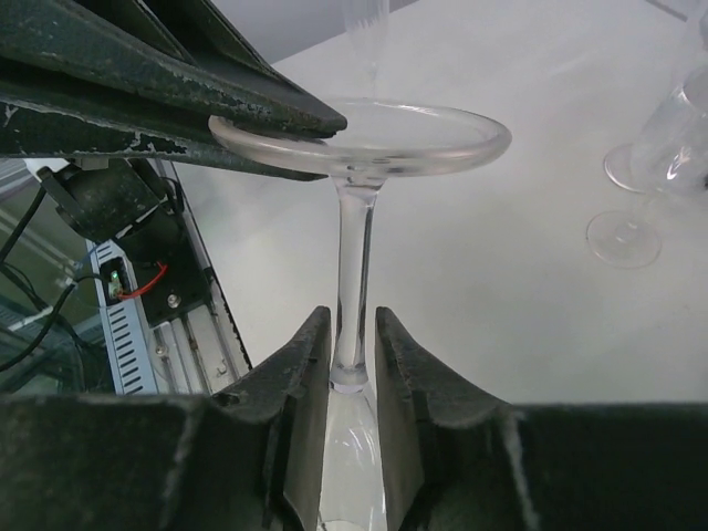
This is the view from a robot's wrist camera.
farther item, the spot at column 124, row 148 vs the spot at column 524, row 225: the spot at column 524, row 225
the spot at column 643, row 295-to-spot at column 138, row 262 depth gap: 71 mm
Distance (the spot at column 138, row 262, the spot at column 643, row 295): 518 mm
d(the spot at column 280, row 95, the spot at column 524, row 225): 408 mm
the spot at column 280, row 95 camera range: 102 mm
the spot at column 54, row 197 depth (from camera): 365 mm
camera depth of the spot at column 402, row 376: 87 mm
